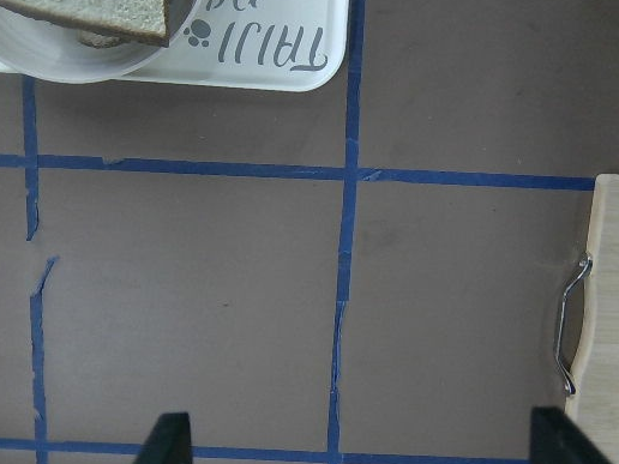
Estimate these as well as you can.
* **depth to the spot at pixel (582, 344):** 44 centimeters
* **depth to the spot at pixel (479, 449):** 47 centimeters
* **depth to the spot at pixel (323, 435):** 47 centimeters
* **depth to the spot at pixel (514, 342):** 45 centimeters
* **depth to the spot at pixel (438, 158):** 42 centimeters
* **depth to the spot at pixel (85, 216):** 43 centimeters
